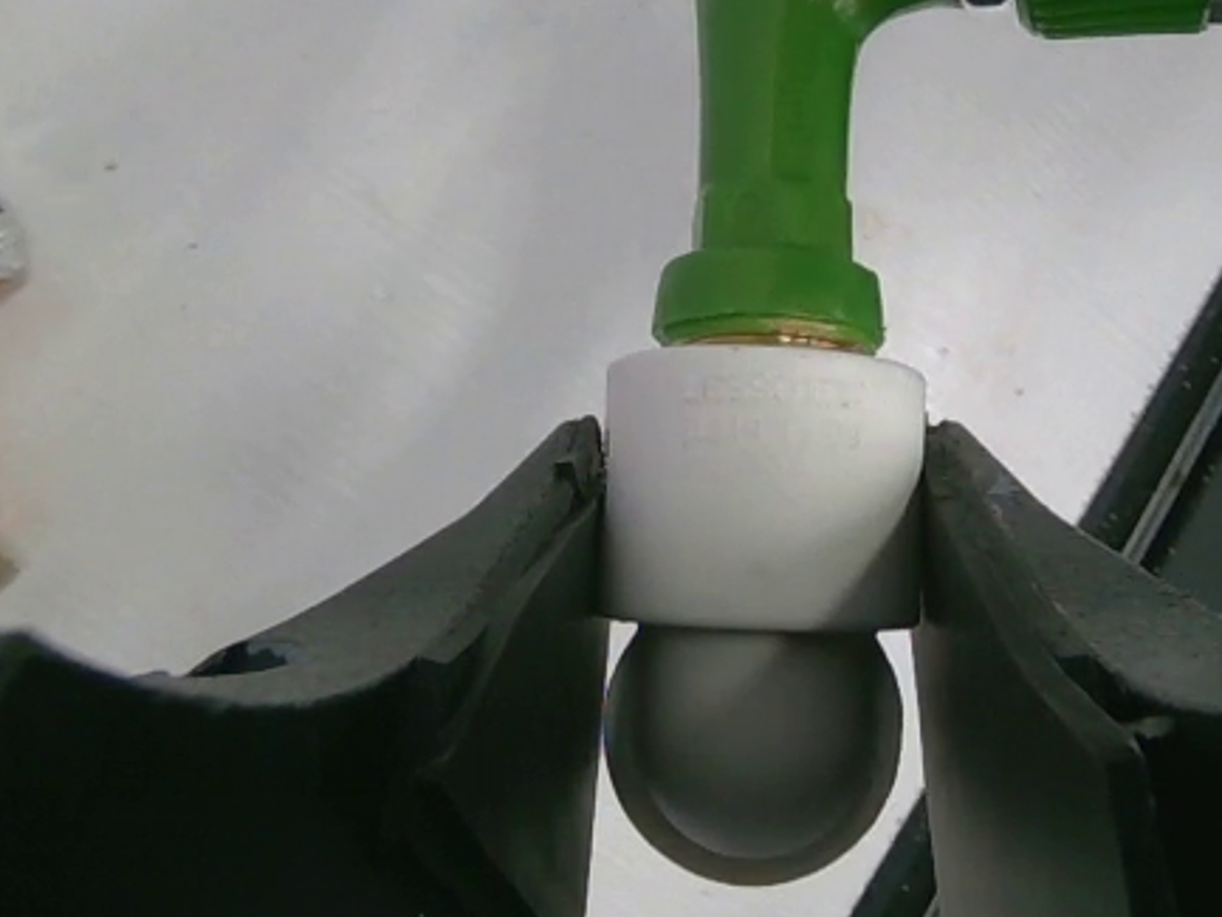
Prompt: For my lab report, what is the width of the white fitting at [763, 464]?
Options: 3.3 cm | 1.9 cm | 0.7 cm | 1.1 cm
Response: 3.3 cm

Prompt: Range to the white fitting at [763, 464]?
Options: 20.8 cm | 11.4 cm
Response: 11.4 cm

